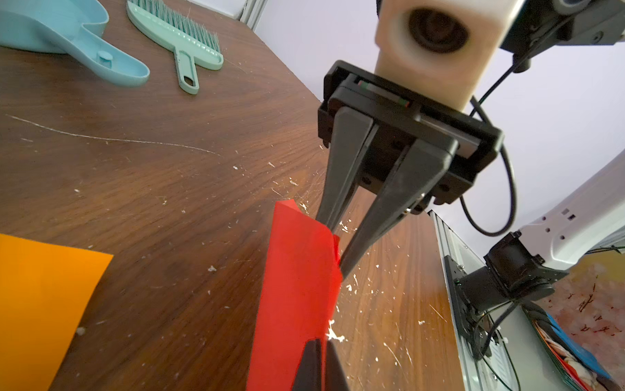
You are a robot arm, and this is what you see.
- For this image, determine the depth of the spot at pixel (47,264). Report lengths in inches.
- 4.8 inches.
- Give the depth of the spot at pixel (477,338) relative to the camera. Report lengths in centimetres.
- 33.9 centimetres.
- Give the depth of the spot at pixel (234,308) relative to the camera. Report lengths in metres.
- 0.163 metres.
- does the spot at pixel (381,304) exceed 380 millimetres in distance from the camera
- No.
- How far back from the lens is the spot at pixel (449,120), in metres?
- 0.125 metres.
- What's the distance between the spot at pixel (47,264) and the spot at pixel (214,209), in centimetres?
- 10.2 centimetres.
